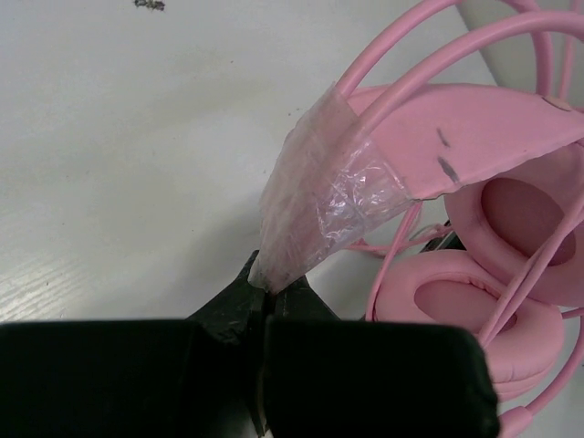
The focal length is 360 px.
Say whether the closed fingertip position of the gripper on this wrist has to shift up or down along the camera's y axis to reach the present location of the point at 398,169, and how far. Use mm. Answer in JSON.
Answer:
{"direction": "up", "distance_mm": 31}

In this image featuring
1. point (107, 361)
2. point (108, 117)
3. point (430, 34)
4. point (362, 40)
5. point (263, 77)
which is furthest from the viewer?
point (430, 34)

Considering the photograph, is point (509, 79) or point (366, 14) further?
point (509, 79)

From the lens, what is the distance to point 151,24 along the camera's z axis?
33.6cm

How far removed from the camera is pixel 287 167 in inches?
4.16

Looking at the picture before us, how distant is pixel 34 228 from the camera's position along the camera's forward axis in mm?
257

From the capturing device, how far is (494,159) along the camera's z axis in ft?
0.357

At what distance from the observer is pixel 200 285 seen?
310mm

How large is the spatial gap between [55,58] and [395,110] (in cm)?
30.3

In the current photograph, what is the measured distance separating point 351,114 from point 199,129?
0.268 meters

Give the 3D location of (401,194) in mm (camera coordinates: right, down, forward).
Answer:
(29, -7, 97)

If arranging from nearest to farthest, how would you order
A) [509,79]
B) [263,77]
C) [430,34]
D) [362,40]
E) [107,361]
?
[107,361] → [263,77] → [362,40] → [430,34] → [509,79]

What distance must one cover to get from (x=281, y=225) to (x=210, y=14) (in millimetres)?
358

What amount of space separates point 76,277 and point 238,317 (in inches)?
9.35

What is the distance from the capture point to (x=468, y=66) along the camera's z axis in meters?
0.622

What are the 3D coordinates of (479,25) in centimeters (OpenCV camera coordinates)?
(33.7, -35.5, 63.8)

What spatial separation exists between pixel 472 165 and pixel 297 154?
53 mm

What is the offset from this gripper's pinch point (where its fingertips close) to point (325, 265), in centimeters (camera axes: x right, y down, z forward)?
(4.1, 2.9, 23.2)

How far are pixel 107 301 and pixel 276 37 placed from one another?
0.330m

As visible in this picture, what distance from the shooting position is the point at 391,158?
100 mm

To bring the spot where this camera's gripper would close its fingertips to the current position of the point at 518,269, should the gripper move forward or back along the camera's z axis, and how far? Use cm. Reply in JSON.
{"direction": "forward", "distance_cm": 4.6}

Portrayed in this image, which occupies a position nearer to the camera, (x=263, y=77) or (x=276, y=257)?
(x=276, y=257)

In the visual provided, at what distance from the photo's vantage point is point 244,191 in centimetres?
35.0

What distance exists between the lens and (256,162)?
0.364 metres

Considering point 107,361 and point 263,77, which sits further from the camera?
point 263,77

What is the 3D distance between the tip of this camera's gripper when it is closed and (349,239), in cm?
5.9

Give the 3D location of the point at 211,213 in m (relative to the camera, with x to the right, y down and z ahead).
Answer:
(-0.074, -0.008, 0.328)
